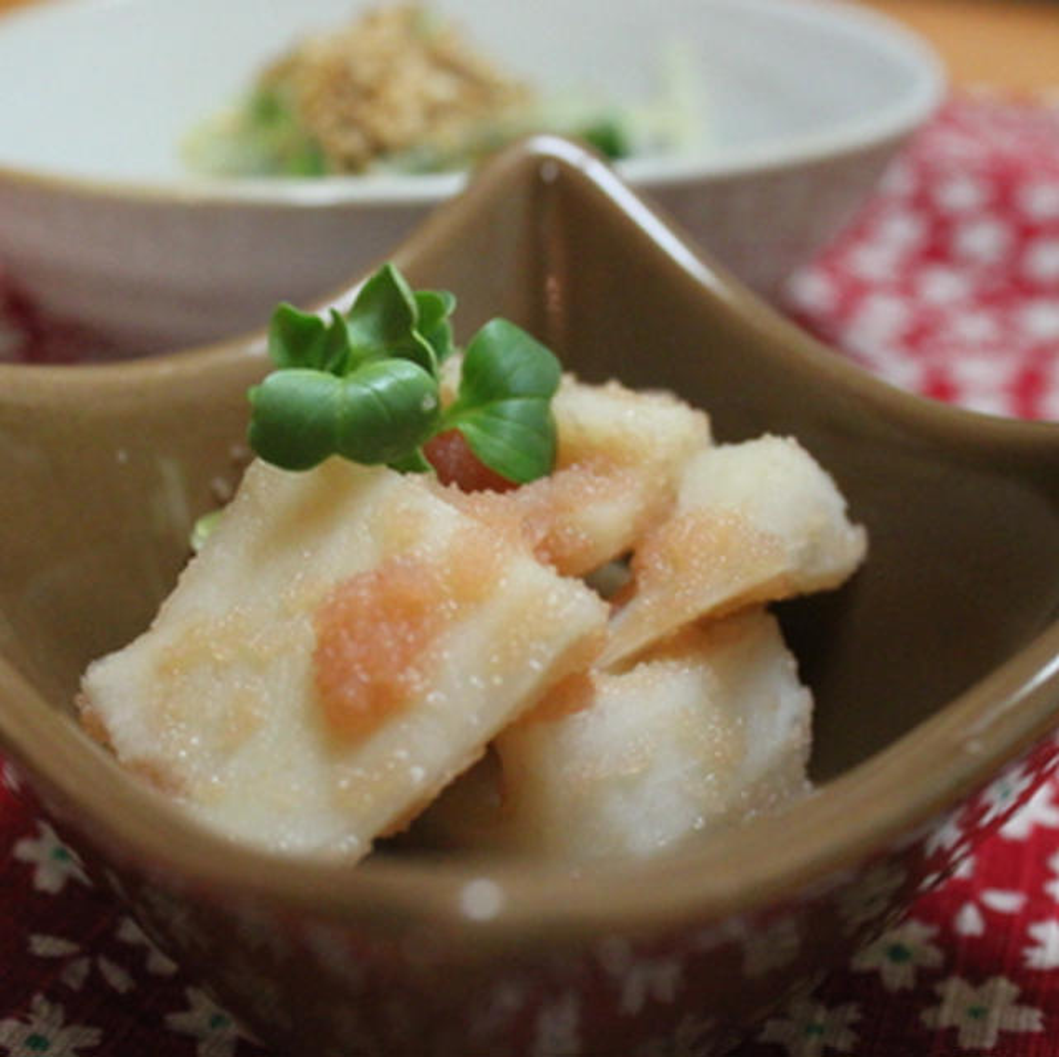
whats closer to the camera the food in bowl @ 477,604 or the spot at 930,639 The food in bowl @ 477,604, it seems.
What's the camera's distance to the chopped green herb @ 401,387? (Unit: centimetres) I'd estimate 20.5 cm.
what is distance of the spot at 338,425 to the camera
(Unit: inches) It's roughly 8.0 in from the lens.
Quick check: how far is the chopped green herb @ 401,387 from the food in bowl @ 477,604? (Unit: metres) Straight line: 0.021 m.
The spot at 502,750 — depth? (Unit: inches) About 7.9 in.
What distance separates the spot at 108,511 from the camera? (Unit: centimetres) It's roughly 22.6 cm from the lens.
